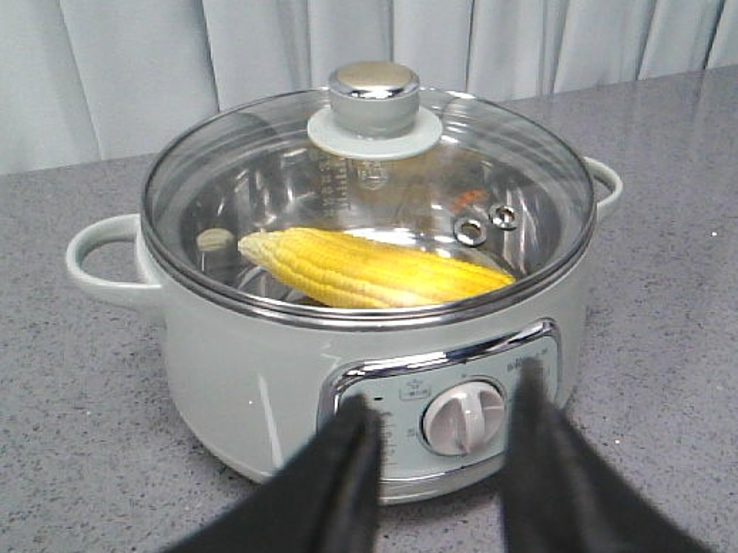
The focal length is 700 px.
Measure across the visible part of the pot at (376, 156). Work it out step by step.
Physical span ≈ 26.4 cm
Opposite edges: (198, 437), (526, 119)
Span in the image = sqrt((526 - 198)^2 + (437 - 119)^2) = 457 px
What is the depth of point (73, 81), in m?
0.626
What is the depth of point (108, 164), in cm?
67.0
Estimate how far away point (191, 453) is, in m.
0.395
